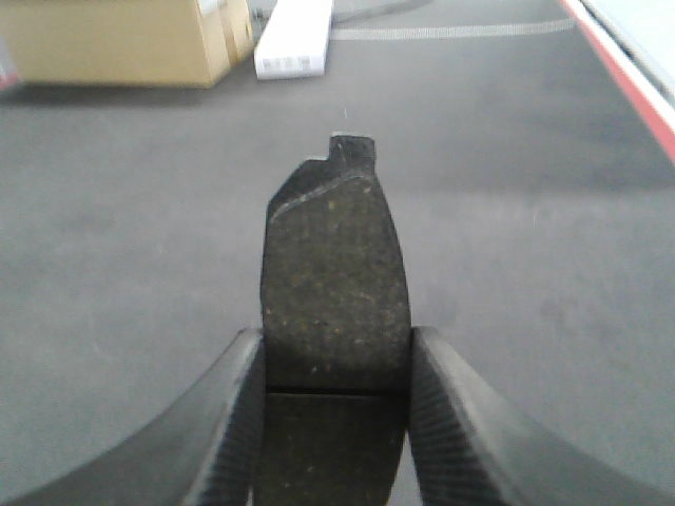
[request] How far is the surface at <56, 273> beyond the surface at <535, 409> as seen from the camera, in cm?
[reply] by 18.0 cm
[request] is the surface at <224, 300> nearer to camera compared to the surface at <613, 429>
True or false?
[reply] False.
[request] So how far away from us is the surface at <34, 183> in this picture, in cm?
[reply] About 77.1 cm.
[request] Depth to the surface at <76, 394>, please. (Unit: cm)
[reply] It's roughly 44.6 cm from the lens.
